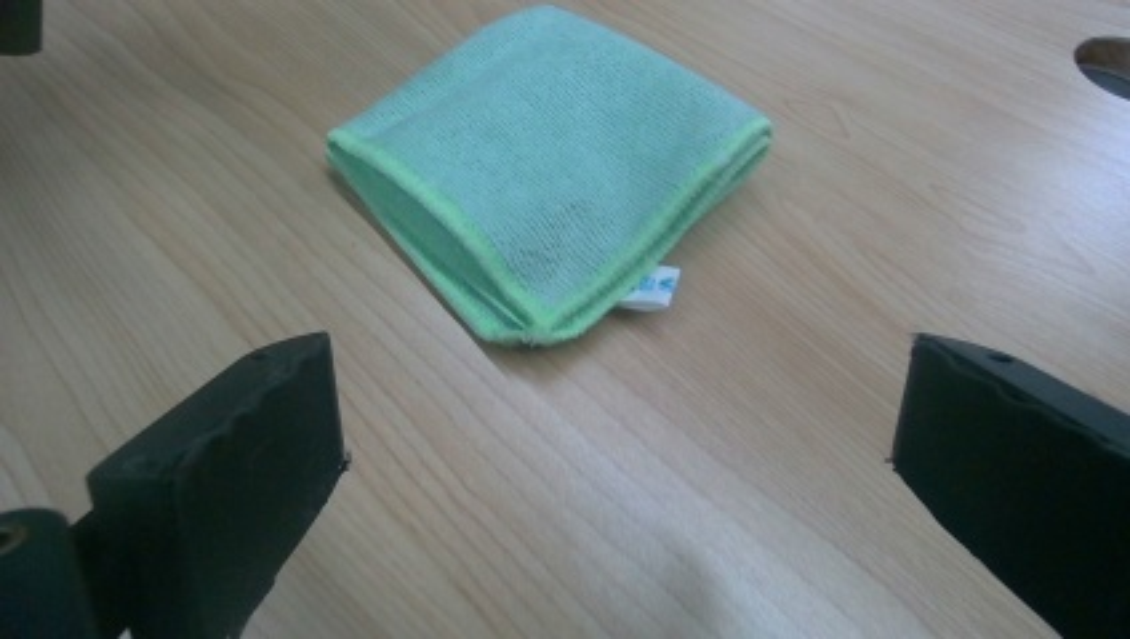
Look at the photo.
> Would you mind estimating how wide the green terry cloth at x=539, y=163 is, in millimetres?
122 millimetres.
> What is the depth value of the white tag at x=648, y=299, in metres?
0.188 metres.
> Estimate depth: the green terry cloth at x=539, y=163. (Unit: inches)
7.8 inches.
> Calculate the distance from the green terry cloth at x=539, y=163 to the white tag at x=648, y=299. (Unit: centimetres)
6.0 centimetres.
